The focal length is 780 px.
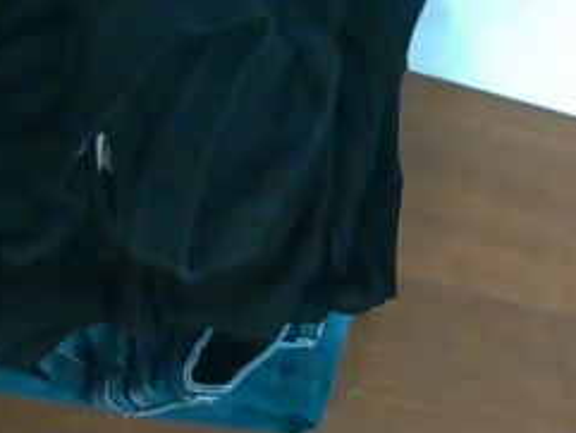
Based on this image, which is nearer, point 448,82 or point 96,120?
point 96,120

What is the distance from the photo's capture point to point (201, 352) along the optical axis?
1.207 ft

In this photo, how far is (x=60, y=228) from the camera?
0.314 m

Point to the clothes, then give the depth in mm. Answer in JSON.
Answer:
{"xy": [46, 49], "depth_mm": 305}

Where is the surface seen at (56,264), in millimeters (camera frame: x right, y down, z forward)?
(-91, 19, 326)

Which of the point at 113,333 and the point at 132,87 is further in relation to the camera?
the point at 113,333

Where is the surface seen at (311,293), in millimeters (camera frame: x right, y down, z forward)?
(13, 37, 380)

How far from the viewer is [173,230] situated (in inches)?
11.85

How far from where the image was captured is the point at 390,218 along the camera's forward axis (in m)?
0.428

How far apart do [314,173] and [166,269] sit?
0.079m

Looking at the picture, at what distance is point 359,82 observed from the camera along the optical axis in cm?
39.6

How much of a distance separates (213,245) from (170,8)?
0.092m

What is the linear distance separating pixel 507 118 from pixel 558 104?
0.125 ft

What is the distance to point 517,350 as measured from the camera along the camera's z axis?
1.591ft

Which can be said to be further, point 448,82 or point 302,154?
point 448,82

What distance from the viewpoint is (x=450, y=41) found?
19.77 inches

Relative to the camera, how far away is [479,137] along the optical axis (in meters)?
0.534

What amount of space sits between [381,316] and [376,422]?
0.214ft
